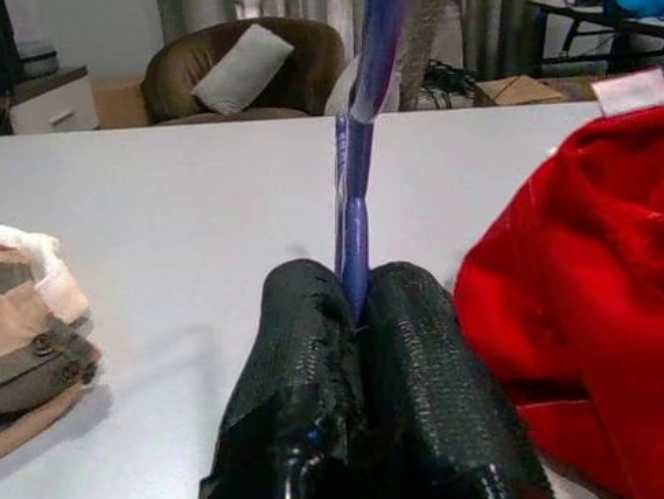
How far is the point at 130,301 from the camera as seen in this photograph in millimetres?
356

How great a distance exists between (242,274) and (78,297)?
0.104 metres

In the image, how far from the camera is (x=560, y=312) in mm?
226

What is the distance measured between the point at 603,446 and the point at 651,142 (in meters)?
0.132

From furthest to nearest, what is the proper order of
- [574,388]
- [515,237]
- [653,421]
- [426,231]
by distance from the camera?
[426,231] > [515,237] > [574,388] > [653,421]

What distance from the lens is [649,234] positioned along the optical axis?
0.226 metres

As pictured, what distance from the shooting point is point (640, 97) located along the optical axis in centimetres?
24.7

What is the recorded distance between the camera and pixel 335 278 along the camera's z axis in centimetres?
9.1

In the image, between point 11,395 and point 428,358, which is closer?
point 428,358

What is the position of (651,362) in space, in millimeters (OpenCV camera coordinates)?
(99, 35, 179)

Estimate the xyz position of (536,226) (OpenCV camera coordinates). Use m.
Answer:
(0.098, -0.011, 0.270)

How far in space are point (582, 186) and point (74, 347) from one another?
0.832ft

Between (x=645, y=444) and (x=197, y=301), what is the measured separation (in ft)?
0.824

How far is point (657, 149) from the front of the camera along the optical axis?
0.807 ft

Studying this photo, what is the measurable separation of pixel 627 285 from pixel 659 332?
0.117 ft

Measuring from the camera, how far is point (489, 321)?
26.8 centimetres

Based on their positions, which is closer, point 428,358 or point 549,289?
point 428,358

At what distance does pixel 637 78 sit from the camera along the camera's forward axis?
0.250 m

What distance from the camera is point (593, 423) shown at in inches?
8.11

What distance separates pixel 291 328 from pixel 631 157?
0.743ft

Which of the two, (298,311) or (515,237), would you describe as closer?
(298,311)

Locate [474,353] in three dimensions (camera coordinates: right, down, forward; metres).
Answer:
(0.018, 0.013, 0.073)

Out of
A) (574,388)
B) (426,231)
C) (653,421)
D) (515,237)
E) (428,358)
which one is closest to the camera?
(428,358)
